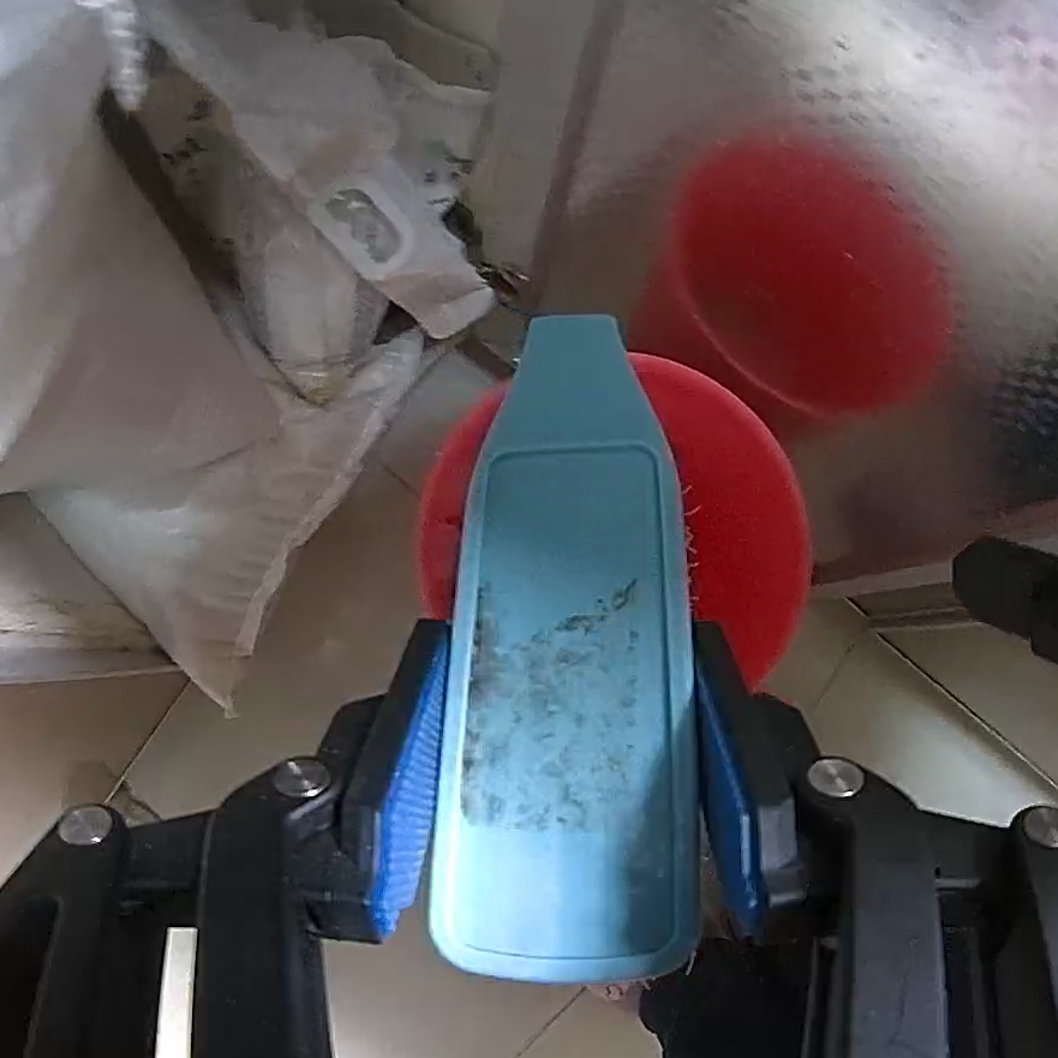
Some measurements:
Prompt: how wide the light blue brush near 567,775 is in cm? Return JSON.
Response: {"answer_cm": 3.2}

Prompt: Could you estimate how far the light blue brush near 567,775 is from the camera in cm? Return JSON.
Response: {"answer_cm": 8.8}

